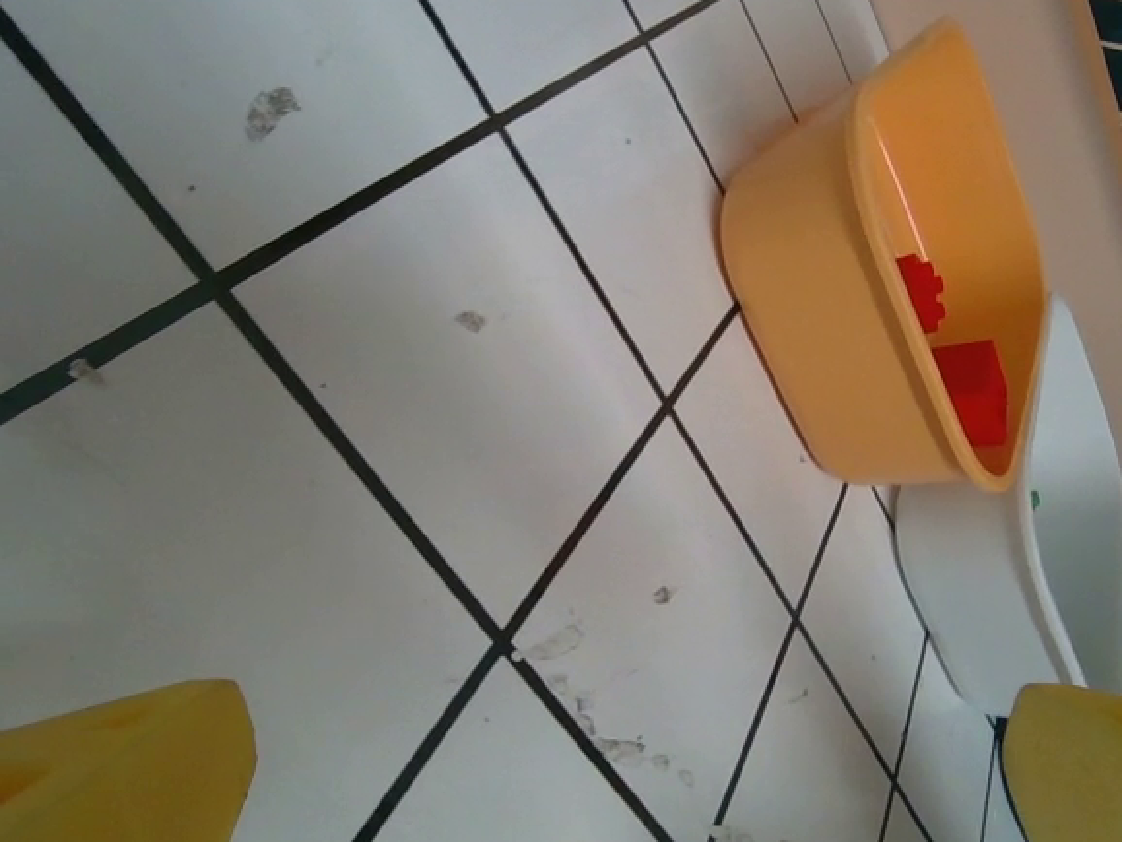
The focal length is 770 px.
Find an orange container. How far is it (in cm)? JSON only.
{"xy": [899, 173], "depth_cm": 43.9}
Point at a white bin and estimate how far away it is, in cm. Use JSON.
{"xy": [1016, 581], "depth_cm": 32.1}
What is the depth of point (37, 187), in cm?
12.8
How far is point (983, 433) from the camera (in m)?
0.316
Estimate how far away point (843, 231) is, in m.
0.249
